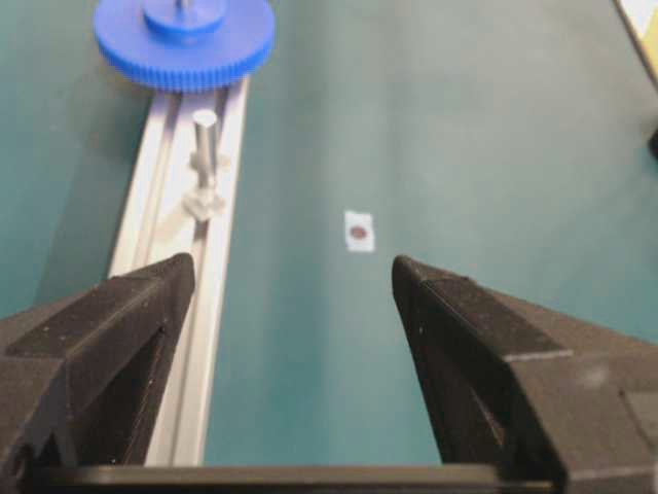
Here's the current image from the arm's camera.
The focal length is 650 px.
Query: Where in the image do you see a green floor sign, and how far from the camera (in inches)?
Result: Not in frame
